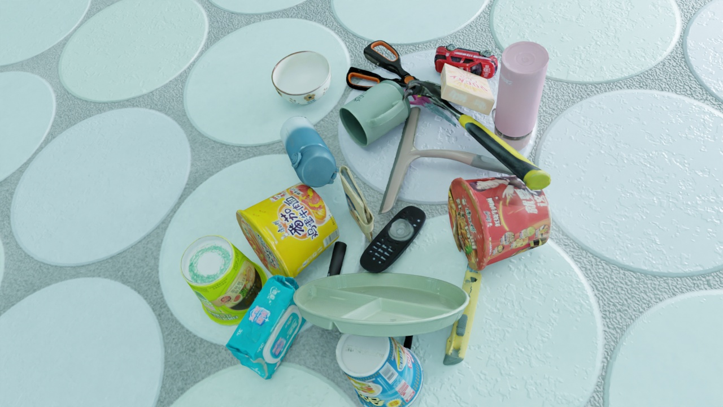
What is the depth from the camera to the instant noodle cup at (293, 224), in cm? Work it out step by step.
Opposite edges: (254, 251), (327, 207)
Real size across the view ≈ 13.2 cm
Size in the image = √((327 − 254)² + (251 − 207)²) = 85 px
Focal length ≈ 520 px
Distance from the camera = focal length × real size / size in the image = 520 × 13.2 / 85 = 80.8 cm
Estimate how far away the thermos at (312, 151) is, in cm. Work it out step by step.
Opposite edges: (289, 118), (326, 184)
Real size across the view ≈ 12.4 cm
Size in the image = √((326 − 289)² + (184 − 118)²) = 76 px
Distance from the camera = focal length × real size / size in the image = 520 × 12.4 / 76 = 84.8 cm
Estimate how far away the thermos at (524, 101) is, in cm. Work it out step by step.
Opposite edges: (528, 41), (508, 144)
Real size across the view ≈ 16.5 cm
Size in the image = √((528 − 508)² + (144 − 41)²) = 105 px
Distance from the camera = focal length × real size / size in the image = 520 × 16.5 / 105 = 81.7 cm
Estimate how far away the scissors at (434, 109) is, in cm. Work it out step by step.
Opposite edges: (407, 97), (453, 119)
Real size across the view ≈ 9.1 cm
Size in the image = √((453 − 407)² + (119 − 97)²) = 51 px
Distance from the camera = focal length × real size / size in the image = 520 × 9.1 / 51 = 92.8 cm
